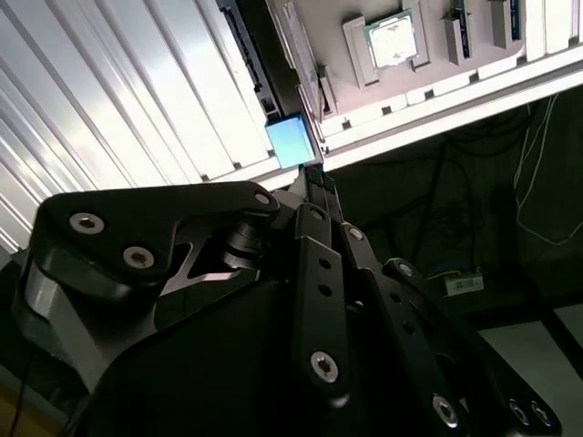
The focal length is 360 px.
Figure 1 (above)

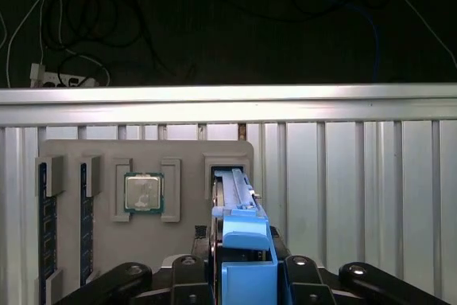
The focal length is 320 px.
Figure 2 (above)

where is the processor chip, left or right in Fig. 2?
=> Left
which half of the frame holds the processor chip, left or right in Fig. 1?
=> Right
